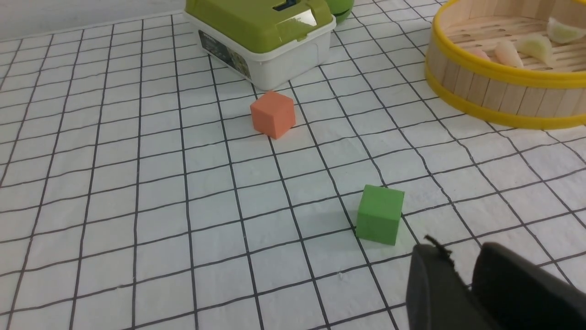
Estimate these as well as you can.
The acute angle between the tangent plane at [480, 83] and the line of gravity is 1°.
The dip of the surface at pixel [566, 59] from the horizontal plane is 4°.
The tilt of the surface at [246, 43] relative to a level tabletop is 76°.
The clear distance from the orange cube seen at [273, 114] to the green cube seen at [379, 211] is 0.137 metres.
